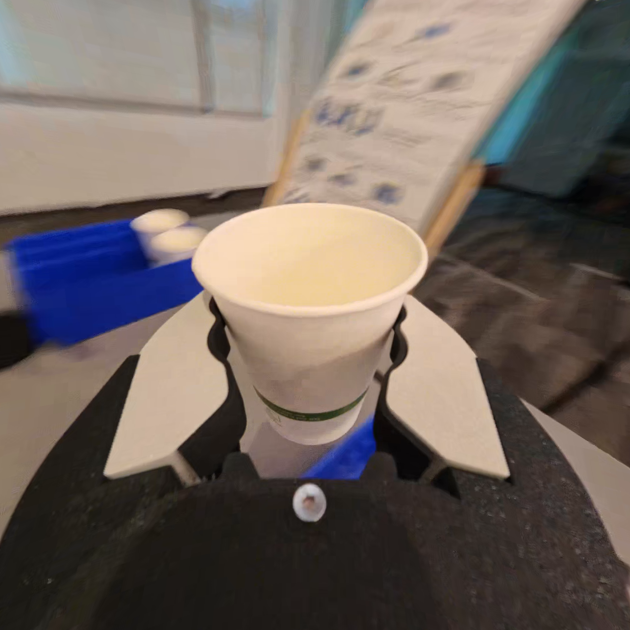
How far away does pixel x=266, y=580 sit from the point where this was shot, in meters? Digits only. 0.04
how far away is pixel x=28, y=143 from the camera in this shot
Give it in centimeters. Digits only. 196
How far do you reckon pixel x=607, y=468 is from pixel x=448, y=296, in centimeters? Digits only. 185
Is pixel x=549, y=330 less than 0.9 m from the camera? No.
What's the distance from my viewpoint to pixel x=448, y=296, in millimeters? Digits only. 2120
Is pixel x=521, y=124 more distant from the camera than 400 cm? Yes.
